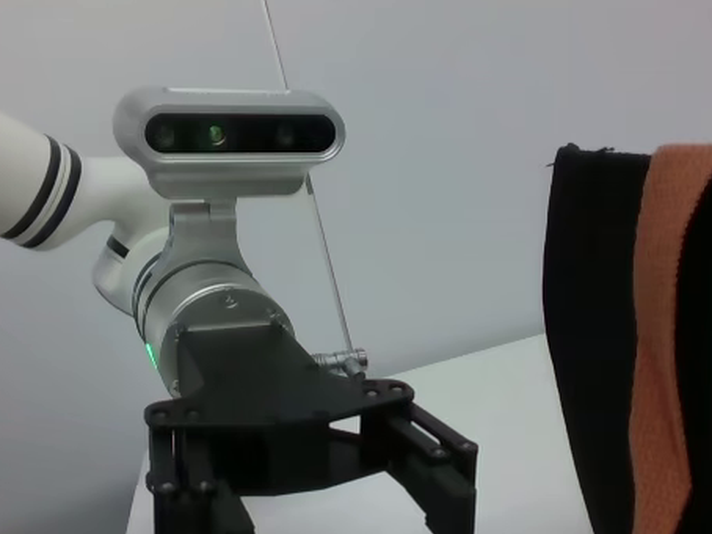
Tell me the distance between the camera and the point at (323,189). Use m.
Approx. 0.811 metres

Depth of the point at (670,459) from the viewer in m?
Approx. 0.254 metres

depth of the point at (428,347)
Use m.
Approx. 0.844 metres

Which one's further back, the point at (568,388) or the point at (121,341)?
The point at (121,341)

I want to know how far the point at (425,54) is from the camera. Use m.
Approx. 0.809 metres

